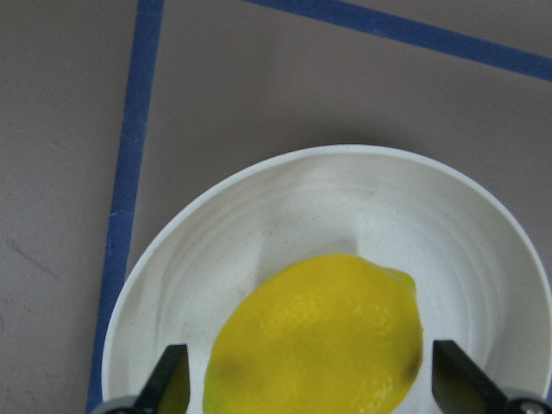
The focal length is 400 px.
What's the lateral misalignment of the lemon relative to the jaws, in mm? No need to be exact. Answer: right by 6 millimetres
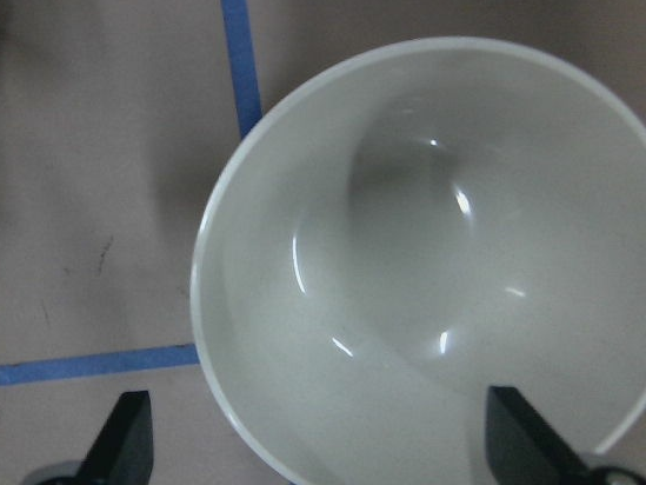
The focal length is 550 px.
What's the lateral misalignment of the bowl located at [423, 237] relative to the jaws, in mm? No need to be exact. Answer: right by 50 millimetres
